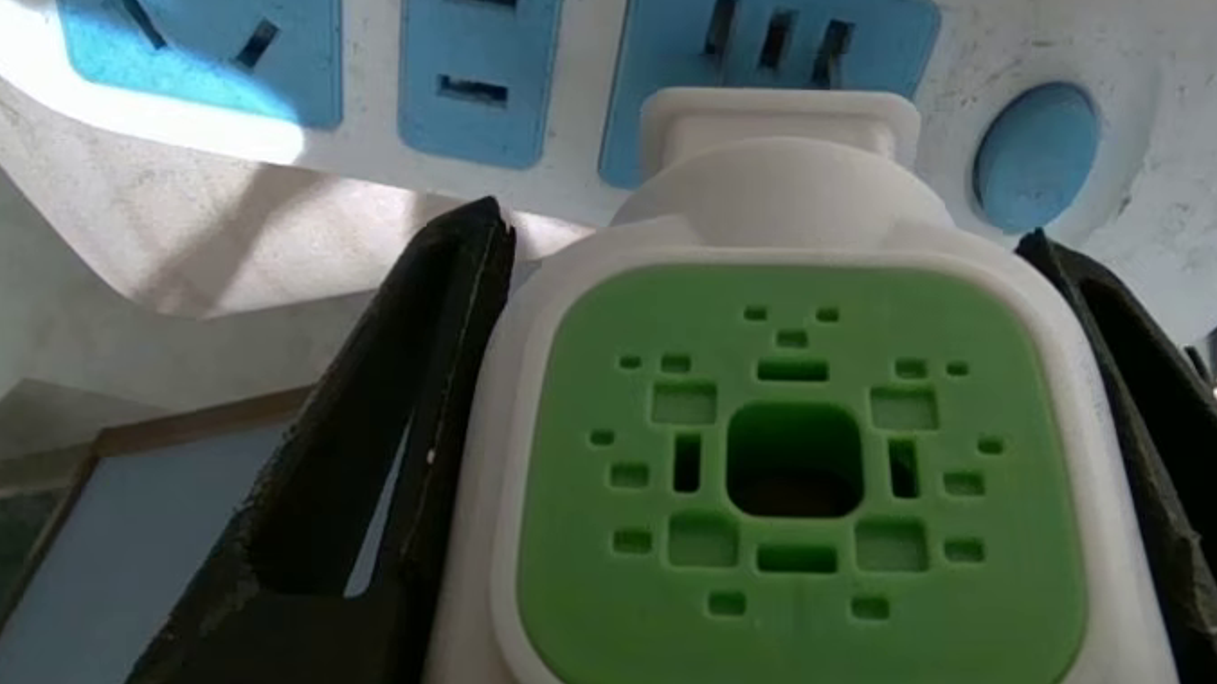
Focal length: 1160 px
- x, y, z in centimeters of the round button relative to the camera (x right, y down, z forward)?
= (4.7, -1.8, 14.4)
